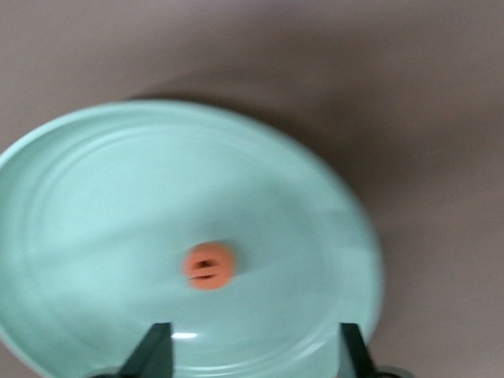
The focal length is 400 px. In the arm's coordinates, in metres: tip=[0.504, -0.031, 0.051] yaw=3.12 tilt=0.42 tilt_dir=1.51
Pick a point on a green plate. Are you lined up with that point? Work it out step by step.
Green plate: pixel (86, 215)
Where the gripper would land: (261, 262)
Offset right in the picture ≈ -0.085 m
Offset up in the picture ≈ 0.028 m
Picture right, in the arm's axes = (cos(yaw), sin(yaw)) = (cos(3.12), sin(3.12)) = (-1.000, 0.022)
Picture up, in the arm's axes = (-sin(yaw), cos(yaw)) = (-0.022, -1.000)
Move = offset right × picture right + offset up × picture up = -0.085 × (-1.000, 0.022) + 0.028 × (-0.022, -1.000) = (0.084, -0.030) m
New position = tip + move = (0.504, -0.031) + (0.084, -0.030) = (0.588, -0.061) m
Distance to move = √(0.084² + (-0.030)²) = 0.089 m
Lined up (within 0.02 m)? 0.089 ≥ 0.02, so no
